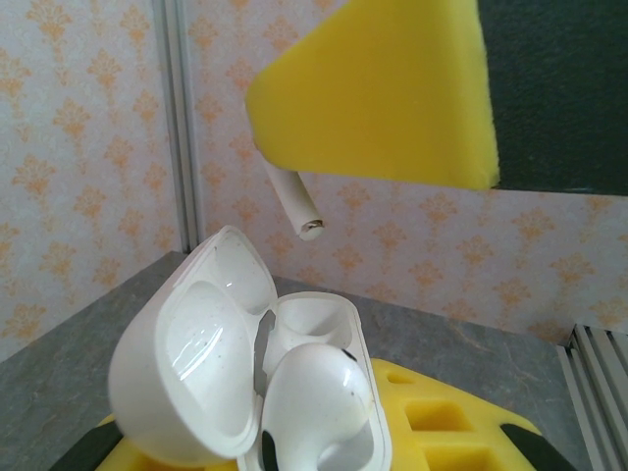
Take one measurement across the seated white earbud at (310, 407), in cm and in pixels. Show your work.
Physical size ≈ 1.6 cm
Endpoints: (263, 407), (373, 407)
Apparent size = 373 - 263 = 110 px
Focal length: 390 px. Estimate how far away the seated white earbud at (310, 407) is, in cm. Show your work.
Distance = focal length × physical size / apparent size = 390 × 1.6 / 110 = 5.7 cm
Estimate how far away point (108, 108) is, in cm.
58.6
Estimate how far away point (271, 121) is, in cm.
6.6
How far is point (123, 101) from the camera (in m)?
0.609
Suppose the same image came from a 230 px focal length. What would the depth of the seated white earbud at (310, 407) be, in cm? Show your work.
Distance = focal length × physical size / apparent size = 230 × 1.6 / 110 = 3.3 cm
